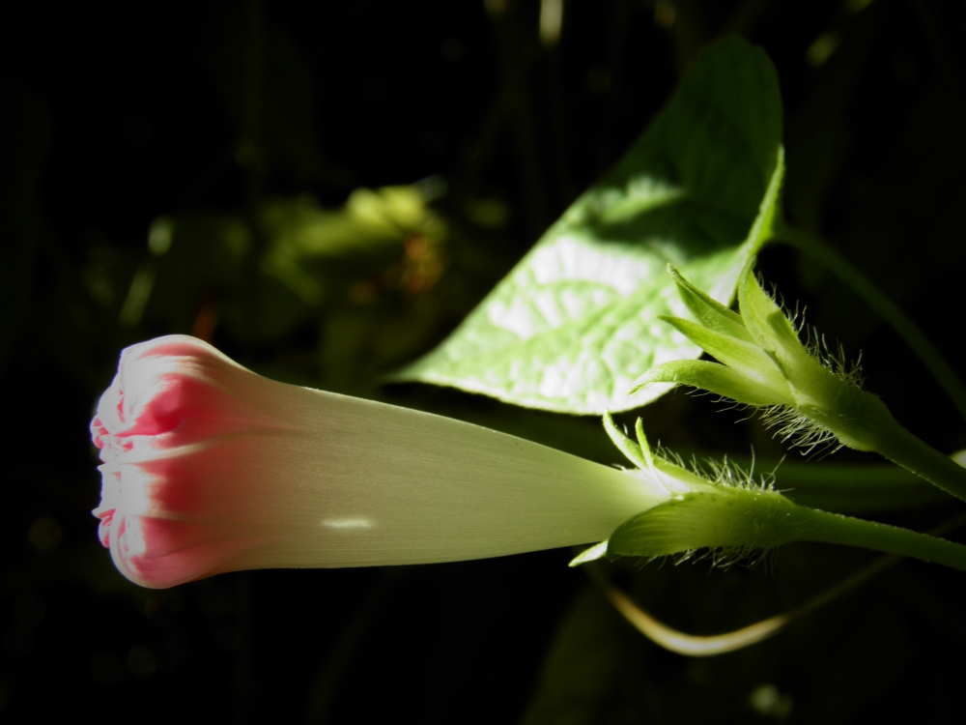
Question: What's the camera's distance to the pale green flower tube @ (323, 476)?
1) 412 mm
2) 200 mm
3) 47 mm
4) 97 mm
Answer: 4

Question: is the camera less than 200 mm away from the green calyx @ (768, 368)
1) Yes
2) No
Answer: 1

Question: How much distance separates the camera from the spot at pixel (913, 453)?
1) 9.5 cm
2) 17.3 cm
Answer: 1

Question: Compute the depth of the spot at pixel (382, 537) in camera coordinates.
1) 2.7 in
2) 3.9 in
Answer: 2

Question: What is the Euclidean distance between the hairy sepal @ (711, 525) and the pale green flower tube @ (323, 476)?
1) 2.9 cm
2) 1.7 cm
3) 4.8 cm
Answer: 1

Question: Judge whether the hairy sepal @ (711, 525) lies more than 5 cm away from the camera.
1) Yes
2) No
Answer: 1

